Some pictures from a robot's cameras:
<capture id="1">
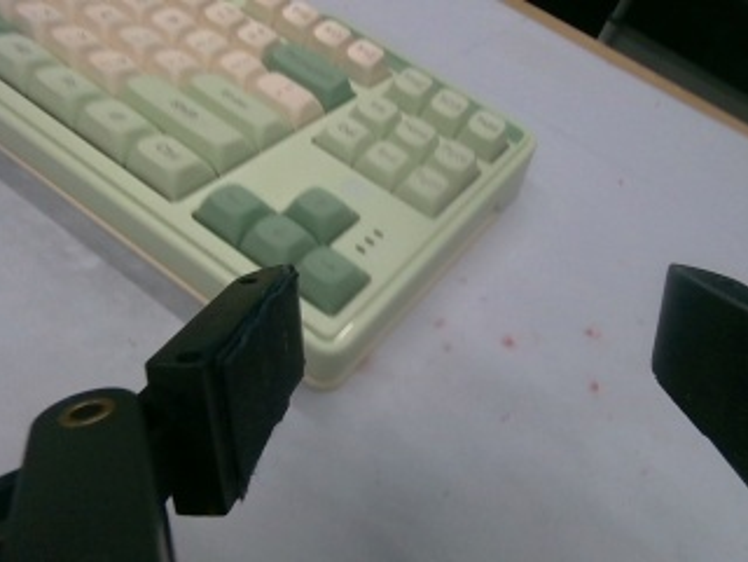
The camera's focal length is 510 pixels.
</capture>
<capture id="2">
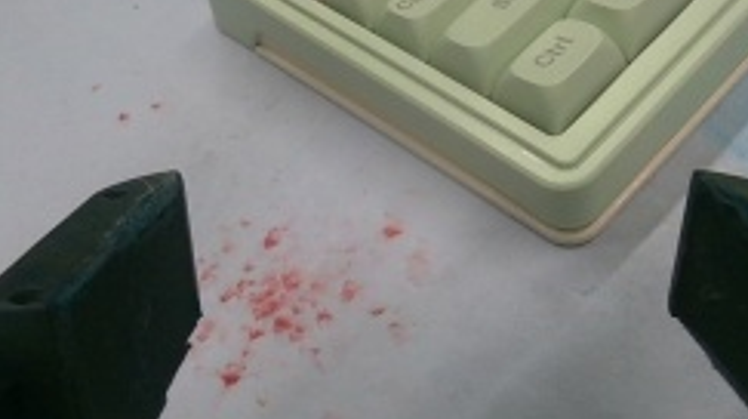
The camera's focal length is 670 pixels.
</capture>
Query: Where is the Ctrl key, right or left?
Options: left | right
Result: right
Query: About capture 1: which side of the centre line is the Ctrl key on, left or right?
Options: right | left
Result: left
